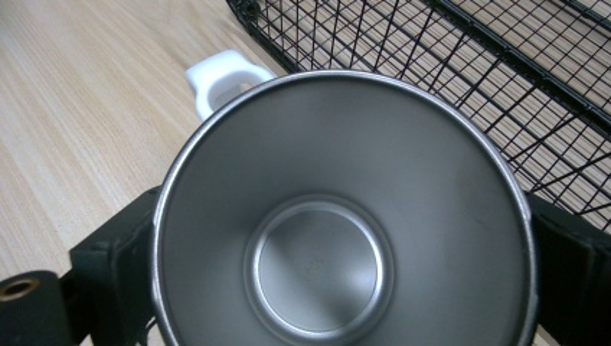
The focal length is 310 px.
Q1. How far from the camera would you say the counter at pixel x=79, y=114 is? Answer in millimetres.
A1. 195 mm.

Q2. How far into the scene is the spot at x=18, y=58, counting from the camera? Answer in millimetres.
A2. 212 mm.

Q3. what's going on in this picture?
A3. a round metal container, seen from straight above its open top, sits between black gripper parts over a light wood surface, with a black wire basket and a white handle-like piece behind it.

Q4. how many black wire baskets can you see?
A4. just one

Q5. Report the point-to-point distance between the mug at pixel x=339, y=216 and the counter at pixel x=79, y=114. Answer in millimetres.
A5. 186 mm.

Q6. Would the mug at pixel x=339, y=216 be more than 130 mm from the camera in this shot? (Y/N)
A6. N.

